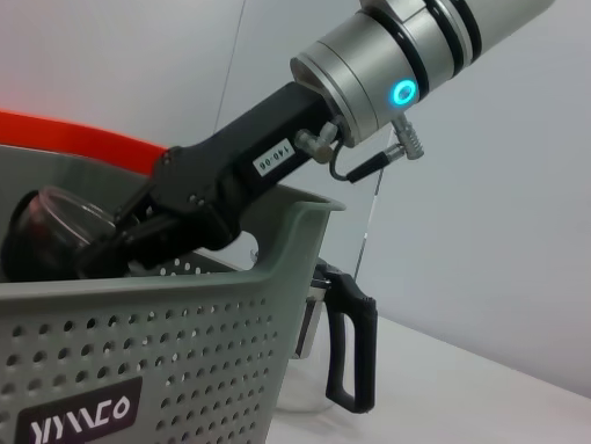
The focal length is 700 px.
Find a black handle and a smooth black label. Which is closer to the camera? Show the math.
Black handle: at (347, 299), depth: about 57.3 cm
Smooth black label: at (84, 417), depth: about 27.3 cm
Depths: 27.3 < 57.3
Closer: smooth black label
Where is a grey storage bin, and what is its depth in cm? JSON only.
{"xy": [204, 339], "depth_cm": 32.4}
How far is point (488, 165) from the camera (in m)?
0.925
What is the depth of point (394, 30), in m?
0.392
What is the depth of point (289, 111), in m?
0.395
